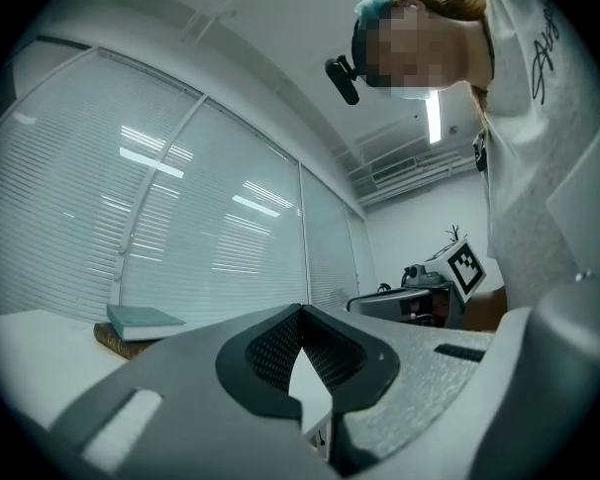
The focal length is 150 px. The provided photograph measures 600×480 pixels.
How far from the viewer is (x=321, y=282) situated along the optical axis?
4.147ft

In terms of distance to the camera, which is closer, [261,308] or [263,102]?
[261,308]

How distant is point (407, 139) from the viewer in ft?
6.766

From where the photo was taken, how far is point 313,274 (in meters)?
1.208

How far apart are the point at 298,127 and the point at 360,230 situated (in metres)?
2.013

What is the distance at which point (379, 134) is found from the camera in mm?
1947

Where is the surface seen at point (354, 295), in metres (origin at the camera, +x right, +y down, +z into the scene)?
(0.677, 0.694, 1.741)

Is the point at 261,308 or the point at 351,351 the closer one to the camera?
the point at 351,351

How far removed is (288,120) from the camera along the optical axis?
62.25 inches

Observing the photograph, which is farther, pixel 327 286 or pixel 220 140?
pixel 327 286

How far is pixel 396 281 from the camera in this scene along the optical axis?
2548 millimetres

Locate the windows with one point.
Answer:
(187, 221)

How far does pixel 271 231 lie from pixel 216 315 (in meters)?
0.604

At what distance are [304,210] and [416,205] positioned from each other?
2.745 metres

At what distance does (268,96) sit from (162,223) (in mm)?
1916

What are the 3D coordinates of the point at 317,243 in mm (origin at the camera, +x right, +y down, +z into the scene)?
(159, 37, 1371)

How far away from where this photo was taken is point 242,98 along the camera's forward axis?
1010mm

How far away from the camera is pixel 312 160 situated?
176.4cm
